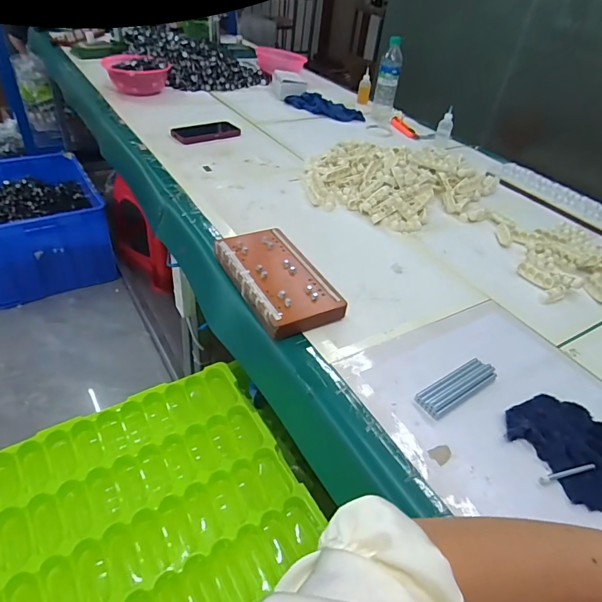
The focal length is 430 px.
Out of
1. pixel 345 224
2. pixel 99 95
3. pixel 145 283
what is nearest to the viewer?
pixel 345 224

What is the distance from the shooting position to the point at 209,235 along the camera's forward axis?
2.520 ft

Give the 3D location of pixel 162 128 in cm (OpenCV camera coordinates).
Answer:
(-35.7, -44.5, 110.6)

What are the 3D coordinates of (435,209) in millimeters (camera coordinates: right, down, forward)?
(284, -193, 907)

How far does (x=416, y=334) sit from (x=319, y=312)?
14.7cm

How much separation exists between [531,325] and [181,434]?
1.769 feet

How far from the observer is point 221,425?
1.994 ft

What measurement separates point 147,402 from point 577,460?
54.5 centimetres

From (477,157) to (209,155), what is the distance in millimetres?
722

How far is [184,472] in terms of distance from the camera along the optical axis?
22.33 inches

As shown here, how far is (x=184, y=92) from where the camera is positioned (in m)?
1.399

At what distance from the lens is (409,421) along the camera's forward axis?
49.4cm

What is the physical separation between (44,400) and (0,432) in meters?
0.149

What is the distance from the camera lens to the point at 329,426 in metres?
0.503

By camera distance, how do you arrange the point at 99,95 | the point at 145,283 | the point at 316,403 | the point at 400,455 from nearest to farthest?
the point at 400,455 < the point at 316,403 < the point at 99,95 < the point at 145,283

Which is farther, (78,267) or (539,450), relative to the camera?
(78,267)

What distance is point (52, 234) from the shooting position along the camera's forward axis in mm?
1702

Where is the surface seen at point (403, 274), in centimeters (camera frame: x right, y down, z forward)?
(17.3, -4.5, 72.5)

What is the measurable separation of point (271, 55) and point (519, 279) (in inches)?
55.03

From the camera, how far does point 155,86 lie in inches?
51.81

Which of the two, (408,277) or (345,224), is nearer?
(408,277)

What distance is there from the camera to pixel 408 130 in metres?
1.317

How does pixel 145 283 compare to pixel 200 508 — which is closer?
pixel 200 508
